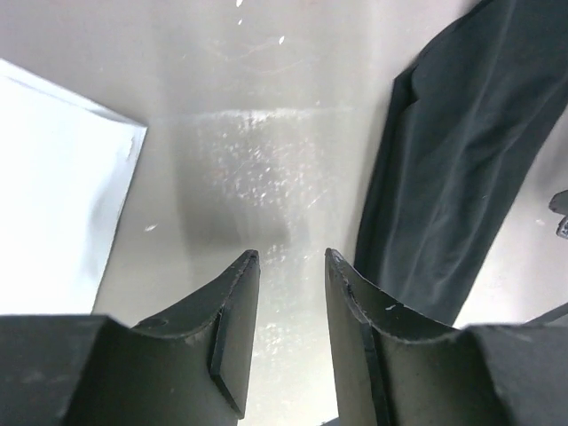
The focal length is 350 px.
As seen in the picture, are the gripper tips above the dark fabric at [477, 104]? No.
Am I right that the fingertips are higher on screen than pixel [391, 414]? Yes.
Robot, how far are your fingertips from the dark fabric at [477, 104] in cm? My estimate: 14.0cm.
